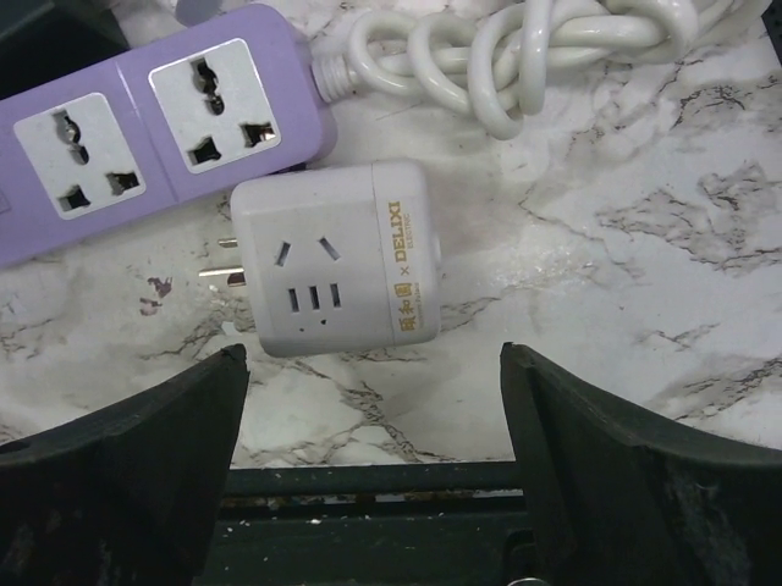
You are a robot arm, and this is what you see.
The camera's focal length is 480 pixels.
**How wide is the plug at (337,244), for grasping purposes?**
Roughly 58mm.

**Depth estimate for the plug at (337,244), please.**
Roughly 146mm.

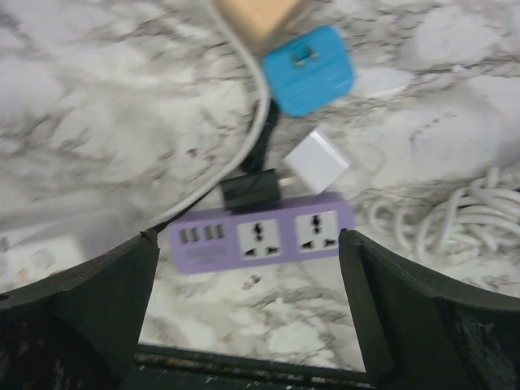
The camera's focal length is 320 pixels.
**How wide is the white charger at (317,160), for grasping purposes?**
Roughly 38mm.

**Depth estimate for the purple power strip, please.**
Roughly 270mm.

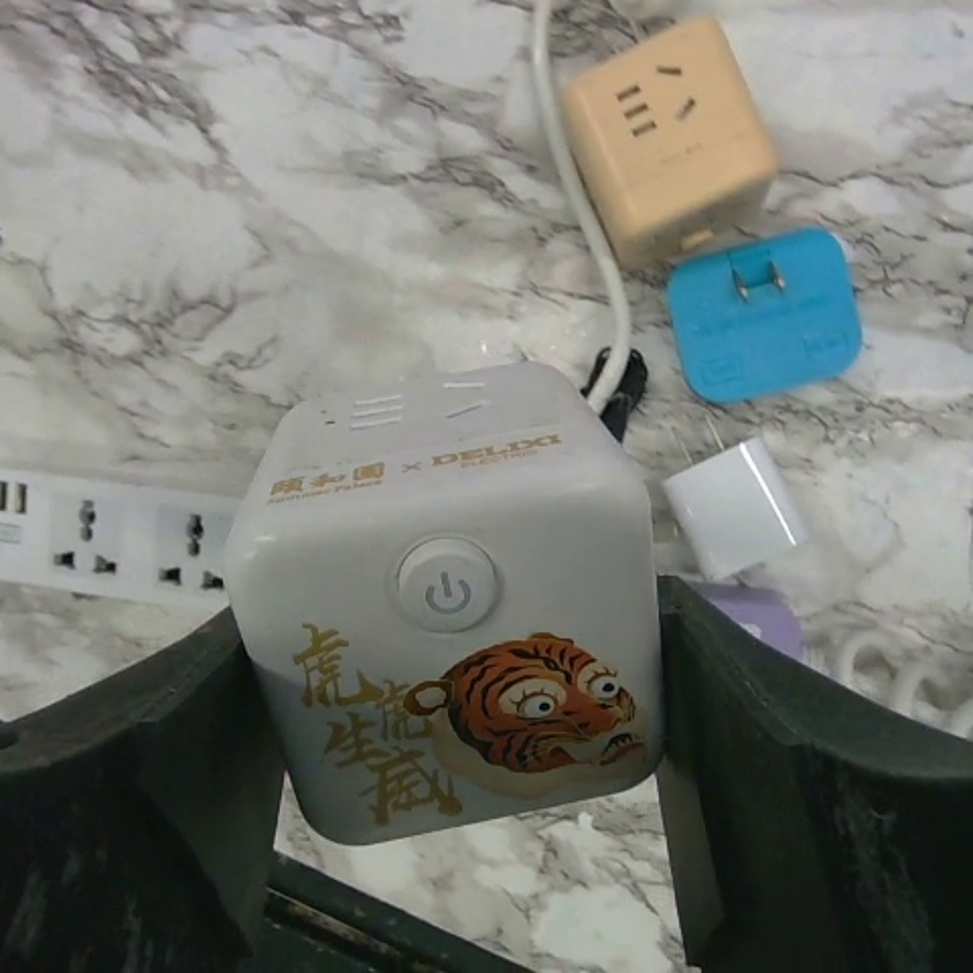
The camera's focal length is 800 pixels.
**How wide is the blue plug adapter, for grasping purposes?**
Roughly 65mm.

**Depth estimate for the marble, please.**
Roughly 338mm.

